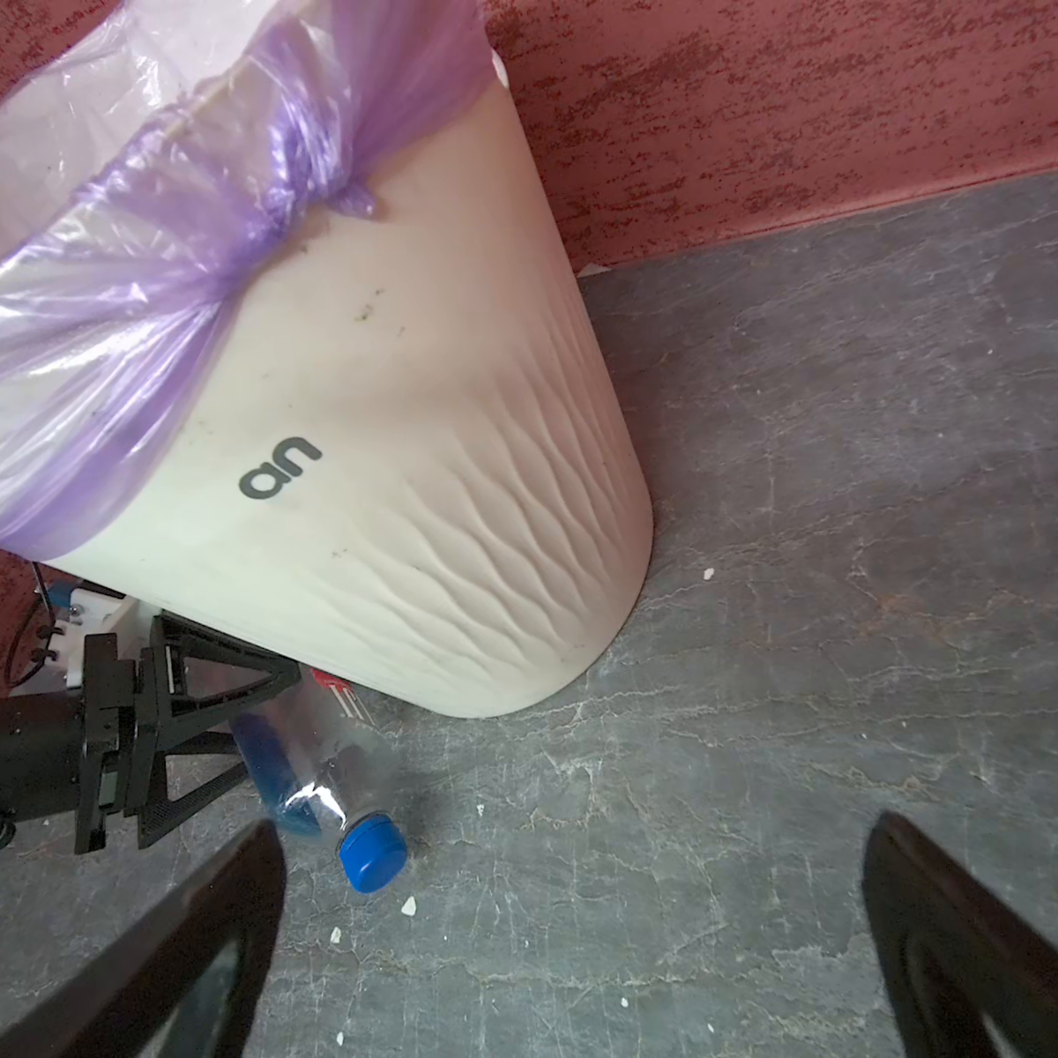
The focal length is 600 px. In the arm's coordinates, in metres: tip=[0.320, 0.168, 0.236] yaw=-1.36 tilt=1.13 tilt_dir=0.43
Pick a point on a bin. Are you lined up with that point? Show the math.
Bin: pixel (371, 413)
Spot straight below the gripper: (767, 920)
Gap right in the image ≈ -0.055 m
Gap up in the image ≈ 0.105 m
Image right, in the arm's axes = (cos(yaw), sin(yaw)) = (cos(-1.36), sin(-1.36)) = (0.209, -0.978)
Image up, in the arm's axes = (-sin(yaw), cos(yaw)) = (0.978, 0.209)
Move = gap right × image right + gap up × image up = -0.055 × (0.209, -0.978) + 0.105 × (0.978, 0.209) = (0.091, 0.076) m
New position = tip + move = (0.320, 0.168) + (0.091, 0.076) = (0.411, 0.244) m
Distance to move = √(0.091² + 0.076²) = 0.119 m
Lined up (within 0.02 m)? 0.119 ≥ 0.02, so no
